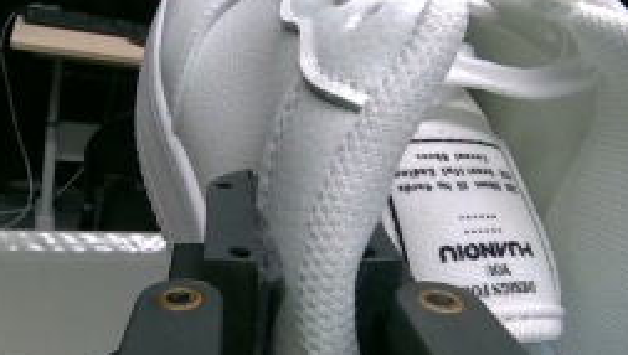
Compute the depth of the spot at pixel column 135, row 279 in camera coordinates.
1. 233mm 2. 167mm 3. 327mm
Answer: 3.
Compute the depth of the spot at pixel column 415, row 177 in camera coordinates.
1. 183mm 2. 263mm 3. 377mm 4. 128mm
Answer: 4.
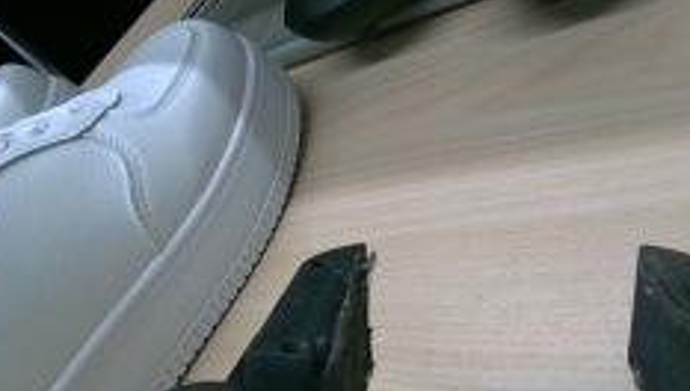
Compute the depth of the spot at pixel column 487, row 253 in camera coordinates.
1. 171mm 2. 257mm 3. 577mm 4. 385mm
Answer: 1.
Compute the depth of the spot at pixel column 584, row 84 in camera coordinates.
1. 1910mm 2. 888mm 3. 192mm 4. 413mm
Answer: 3.
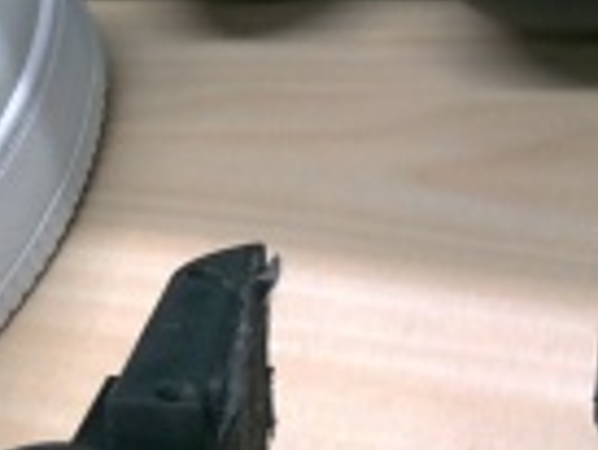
Compute the depth of the spot at pixel column 486, row 155 in camera coordinates.
1. 210mm 2. 101mm
Answer: 1.
Compute the depth of the spot at pixel column 211, row 102 in camera coordinates.
1. 253mm 2. 119mm 3. 56mm 4. 26mm
Answer: 1.
